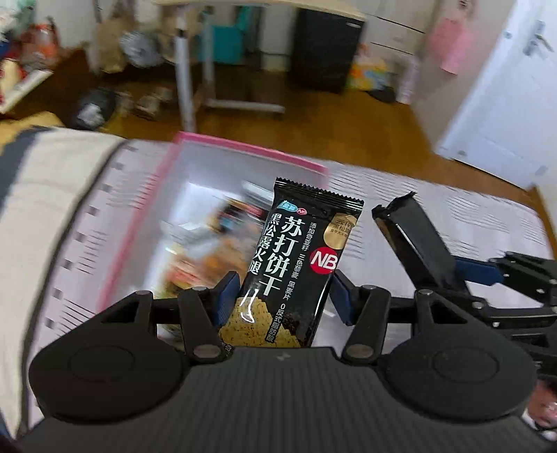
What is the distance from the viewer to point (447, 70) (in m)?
1.01

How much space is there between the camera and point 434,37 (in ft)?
3.50

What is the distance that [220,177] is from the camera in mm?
390

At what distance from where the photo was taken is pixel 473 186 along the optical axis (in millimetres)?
1215

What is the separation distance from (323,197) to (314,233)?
0.03 metres

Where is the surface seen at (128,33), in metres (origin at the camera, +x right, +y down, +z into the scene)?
(-0.818, -0.970, 0.946)

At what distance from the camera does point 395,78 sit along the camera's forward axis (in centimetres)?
151.7

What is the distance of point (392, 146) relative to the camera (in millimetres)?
1265

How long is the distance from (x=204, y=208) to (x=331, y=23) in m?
1.22

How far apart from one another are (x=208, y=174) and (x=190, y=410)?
374 millimetres

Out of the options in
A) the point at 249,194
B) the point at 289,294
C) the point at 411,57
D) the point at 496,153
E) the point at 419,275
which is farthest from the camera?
the point at 411,57

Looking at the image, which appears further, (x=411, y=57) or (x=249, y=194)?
(x=411, y=57)

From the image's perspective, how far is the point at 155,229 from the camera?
0.32m

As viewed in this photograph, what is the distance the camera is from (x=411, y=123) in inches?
56.30

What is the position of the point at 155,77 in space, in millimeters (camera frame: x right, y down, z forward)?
(-762, -833, 1282)

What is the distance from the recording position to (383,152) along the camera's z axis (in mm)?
1224

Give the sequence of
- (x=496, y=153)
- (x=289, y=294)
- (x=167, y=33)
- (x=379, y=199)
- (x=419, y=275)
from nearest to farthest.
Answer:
(x=289, y=294) → (x=419, y=275) → (x=379, y=199) → (x=167, y=33) → (x=496, y=153)

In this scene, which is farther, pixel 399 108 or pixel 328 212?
pixel 399 108

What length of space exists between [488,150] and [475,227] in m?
1.17

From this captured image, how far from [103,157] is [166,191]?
0.27m

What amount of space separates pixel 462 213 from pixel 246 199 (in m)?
0.45

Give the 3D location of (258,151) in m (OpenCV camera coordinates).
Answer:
(-0.031, -0.085, 0.336)
